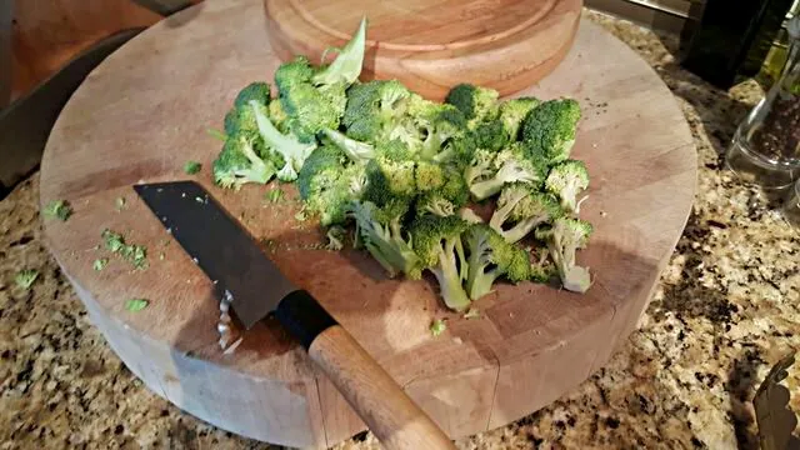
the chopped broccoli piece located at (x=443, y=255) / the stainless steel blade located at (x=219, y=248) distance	16.4 centimeters
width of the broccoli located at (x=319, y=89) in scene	6.0 centimeters
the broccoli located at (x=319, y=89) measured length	10.2 centimeters
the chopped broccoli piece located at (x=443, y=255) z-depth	71.4 centimeters
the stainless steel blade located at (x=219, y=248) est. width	4.2 centimeters
